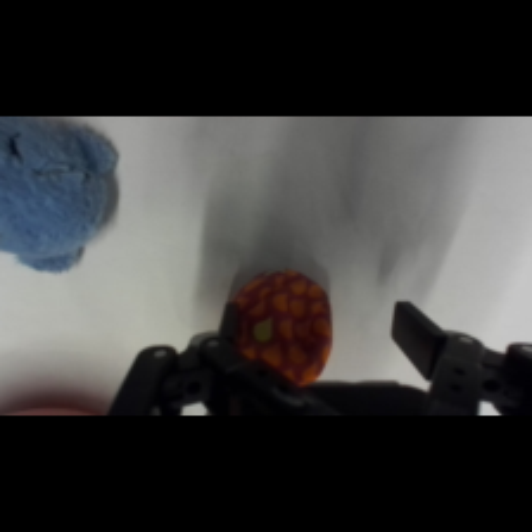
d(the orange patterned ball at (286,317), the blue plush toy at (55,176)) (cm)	12.3
